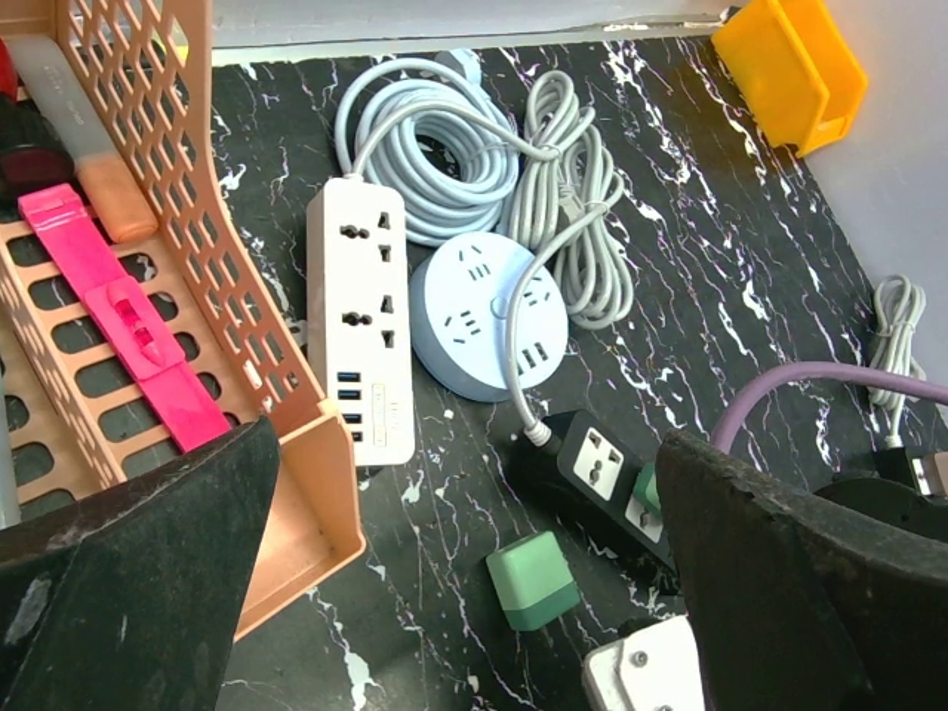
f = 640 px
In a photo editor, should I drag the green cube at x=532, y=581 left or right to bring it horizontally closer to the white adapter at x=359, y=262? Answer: left
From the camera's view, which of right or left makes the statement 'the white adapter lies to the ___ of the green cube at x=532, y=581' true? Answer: left
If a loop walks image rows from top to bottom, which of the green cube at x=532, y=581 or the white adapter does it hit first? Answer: the white adapter
